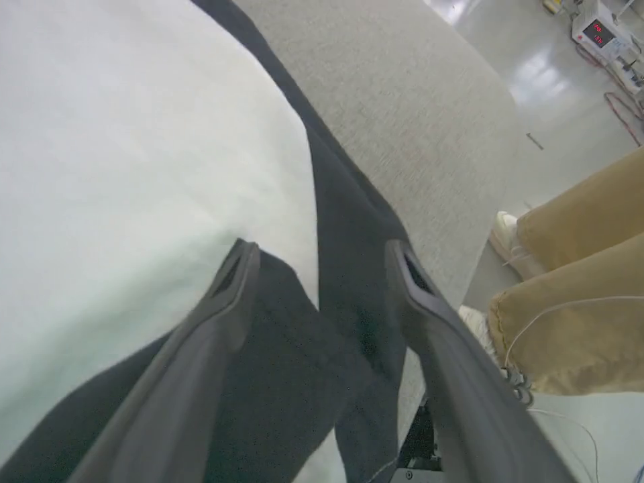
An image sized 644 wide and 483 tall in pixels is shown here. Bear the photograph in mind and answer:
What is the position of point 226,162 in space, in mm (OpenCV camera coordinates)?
(-43, -36, 146)

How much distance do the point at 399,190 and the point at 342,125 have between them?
52 millimetres

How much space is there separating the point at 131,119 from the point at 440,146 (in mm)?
194

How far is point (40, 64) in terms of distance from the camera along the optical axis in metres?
0.12

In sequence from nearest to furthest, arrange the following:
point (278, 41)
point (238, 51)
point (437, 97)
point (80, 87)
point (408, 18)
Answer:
point (80, 87)
point (238, 51)
point (278, 41)
point (437, 97)
point (408, 18)

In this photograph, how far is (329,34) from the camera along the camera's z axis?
0.23 meters

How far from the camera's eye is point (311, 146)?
171 mm

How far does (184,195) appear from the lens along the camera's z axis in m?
0.13

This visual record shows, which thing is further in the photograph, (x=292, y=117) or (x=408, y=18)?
(x=408, y=18)

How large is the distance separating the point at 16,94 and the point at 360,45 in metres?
0.21

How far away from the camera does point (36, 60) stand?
0.12 m

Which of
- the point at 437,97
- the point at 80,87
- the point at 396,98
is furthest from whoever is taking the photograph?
the point at 437,97

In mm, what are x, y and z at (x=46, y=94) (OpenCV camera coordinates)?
(-108, -58, 121)

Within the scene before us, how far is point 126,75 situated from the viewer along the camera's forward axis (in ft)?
0.45

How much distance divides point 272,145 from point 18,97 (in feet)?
0.33

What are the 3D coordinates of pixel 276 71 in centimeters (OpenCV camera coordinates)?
(-2.6, -9.8, 18.5)

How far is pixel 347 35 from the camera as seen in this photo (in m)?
0.23

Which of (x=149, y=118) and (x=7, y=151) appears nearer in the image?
(x=7, y=151)

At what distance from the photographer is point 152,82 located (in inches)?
5.62

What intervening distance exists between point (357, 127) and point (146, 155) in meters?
0.13

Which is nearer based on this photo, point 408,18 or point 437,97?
point 437,97

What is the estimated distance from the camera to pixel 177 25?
0.16 m
